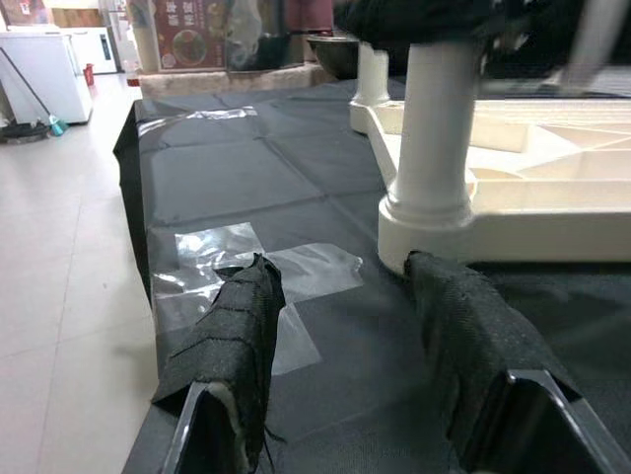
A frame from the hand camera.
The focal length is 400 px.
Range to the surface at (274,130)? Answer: 52.0 cm
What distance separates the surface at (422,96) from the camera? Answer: 19.5 cm
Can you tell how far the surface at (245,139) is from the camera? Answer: 48.8 cm
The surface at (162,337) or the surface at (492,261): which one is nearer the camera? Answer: the surface at (162,337)
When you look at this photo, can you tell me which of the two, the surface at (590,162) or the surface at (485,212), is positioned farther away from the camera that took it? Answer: the surface at (590,162)
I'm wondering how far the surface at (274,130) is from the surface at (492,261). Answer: 36.6 cm
